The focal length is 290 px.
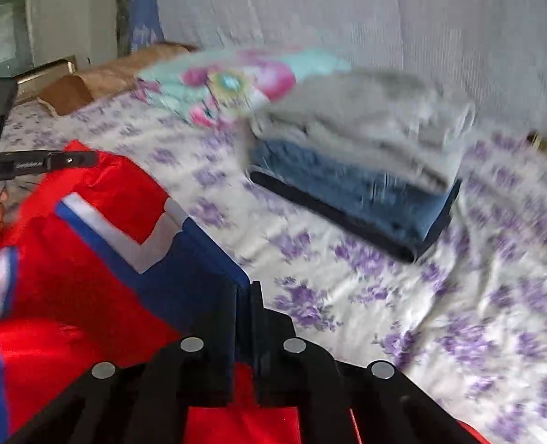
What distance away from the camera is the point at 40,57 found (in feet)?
3.360

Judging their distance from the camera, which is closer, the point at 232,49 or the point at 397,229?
the point at 397,229

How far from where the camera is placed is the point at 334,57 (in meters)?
0.625

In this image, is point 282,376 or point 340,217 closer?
point 282,376

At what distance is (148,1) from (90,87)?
89.9 centimetres

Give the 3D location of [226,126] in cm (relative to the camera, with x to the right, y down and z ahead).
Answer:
(-8.0, -16.7, 47.3)

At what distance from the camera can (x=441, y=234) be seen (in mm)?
330

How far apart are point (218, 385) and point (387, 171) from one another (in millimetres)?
287

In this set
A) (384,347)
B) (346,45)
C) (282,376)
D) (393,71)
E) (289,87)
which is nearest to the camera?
(282,376)

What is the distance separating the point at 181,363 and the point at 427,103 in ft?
1.034

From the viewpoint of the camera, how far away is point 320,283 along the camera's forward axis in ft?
0.842

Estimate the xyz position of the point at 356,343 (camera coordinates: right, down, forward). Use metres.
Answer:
(0.069, 0.098, 0.210)

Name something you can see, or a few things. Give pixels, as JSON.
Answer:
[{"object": "pants", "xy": [92, 245]}]

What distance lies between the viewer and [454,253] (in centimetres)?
30.6

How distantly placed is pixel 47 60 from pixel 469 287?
1.992 metres

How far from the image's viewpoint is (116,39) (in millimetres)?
1307

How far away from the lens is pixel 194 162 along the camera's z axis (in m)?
0.405

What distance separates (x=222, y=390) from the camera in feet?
0.205
